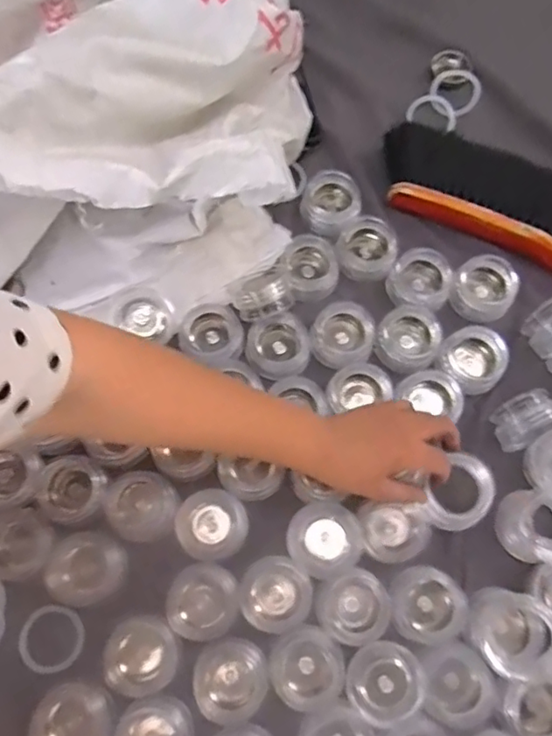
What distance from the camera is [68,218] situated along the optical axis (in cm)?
59.2

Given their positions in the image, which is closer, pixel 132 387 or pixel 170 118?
pixel 132 387

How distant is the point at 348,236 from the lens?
23.77 inches

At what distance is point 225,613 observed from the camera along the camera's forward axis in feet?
1.59

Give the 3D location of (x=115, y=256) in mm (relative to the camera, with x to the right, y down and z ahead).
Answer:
(-164, -114, 587)

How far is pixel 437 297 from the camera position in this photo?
0.58 m

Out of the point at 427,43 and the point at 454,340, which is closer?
the point at 454,340

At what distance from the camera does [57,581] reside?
0.49 meters

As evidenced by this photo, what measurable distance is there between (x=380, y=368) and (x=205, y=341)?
0.588 ft

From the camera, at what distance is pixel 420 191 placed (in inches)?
23.33

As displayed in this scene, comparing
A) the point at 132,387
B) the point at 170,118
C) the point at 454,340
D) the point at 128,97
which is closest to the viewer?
the point at 132,387

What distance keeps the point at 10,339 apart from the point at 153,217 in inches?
14.36

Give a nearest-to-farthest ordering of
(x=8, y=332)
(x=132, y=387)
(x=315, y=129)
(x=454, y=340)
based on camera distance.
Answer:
(x=8, y=332), (x=132, y=387), (x=454, y=340), (x=315, y=129)

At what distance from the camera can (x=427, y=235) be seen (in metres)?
0.63

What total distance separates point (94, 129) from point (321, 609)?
44.2 cm

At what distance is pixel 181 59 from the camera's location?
47.3 centimetres

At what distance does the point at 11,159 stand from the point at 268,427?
0.26 m

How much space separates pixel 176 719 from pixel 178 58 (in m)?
0.55

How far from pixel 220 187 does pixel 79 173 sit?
4.48 inches

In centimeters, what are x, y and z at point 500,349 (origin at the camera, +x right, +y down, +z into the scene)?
(21.9, -1.8, 55.3)

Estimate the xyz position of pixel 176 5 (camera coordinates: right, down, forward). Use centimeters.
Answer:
(-8.1, -29.2, 46.9)

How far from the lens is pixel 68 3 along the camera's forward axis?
499 millimetres

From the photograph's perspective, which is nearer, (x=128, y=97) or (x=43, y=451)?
(x=128, y=97)
